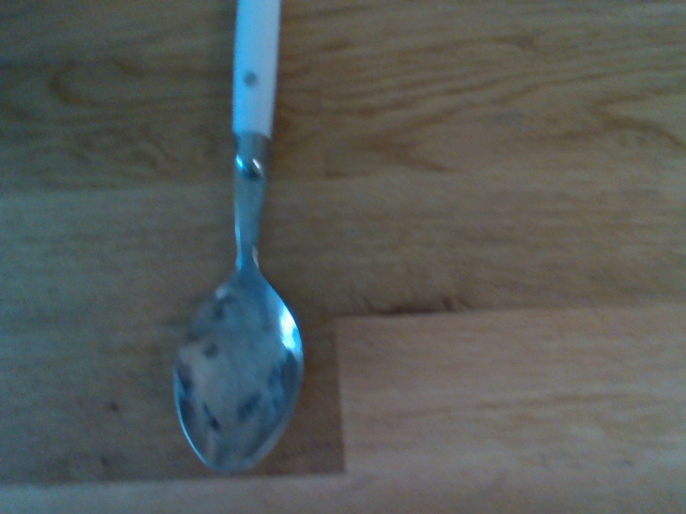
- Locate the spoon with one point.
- x=238, y=387
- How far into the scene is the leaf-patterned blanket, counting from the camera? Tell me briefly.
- I can't see the leaf-patterned blanket here.
